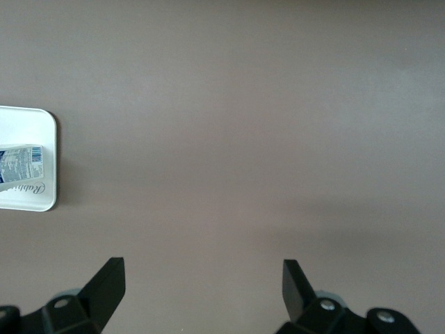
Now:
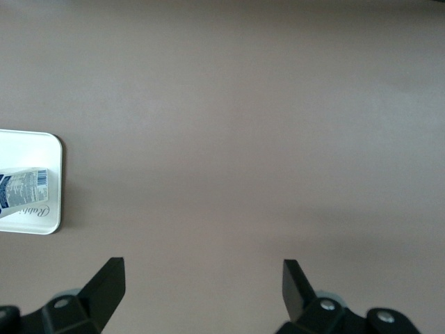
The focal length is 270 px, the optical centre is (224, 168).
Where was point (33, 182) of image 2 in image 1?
[27, 159]
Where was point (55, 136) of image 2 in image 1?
[49, 112]
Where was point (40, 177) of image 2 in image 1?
[35, 154]
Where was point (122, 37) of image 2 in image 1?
[116, 11]
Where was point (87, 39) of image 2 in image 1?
[80, 12]
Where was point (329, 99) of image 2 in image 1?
[326, 76]
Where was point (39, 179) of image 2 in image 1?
[34, 155]
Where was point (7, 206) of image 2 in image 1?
[2, 181]
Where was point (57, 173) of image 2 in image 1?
[52, 150]
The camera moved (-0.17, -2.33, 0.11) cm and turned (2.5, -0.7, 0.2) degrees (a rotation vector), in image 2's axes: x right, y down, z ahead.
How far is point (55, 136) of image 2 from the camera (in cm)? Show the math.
Match in image 1: (49, 112)
Lens distortion: small
Corrected for the turn = (49, 112) rotated by (-2.5, 0.7, -0.2) degrees = (55, 125)
Parallax in y = 125 − 136 = -11 px
Pixels from centre = 125 − 168 = -43 px
Depth = (focal length × move down − pixels from centre × move ahead) / parallax = (270 × (-2.33) − (-43) × 0.11) / (-11) = (-629.1 − (-4.73)) / (-11) = -624.37 / (-11) = 56.8 cm
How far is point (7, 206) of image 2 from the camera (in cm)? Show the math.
Match in image 1: (2, 181)
Lens distortion: small
Corrected for the turn = (2, 181) rotated by (-2.5, 0.7, -0.2) degrees = (7, 193)
Parallax in y = 193 − 206 = -13 px
Pixels from centre = 193 − 168 = 25 px
Depth = (focal length × move down − pixels from centre × move ahead) / parallax = (270 × (-2.33) − 25 × 0.11) / (-13) = (-629.1 − 2.75) / (-13) = -631.85 / (-13) = 48.6 cm
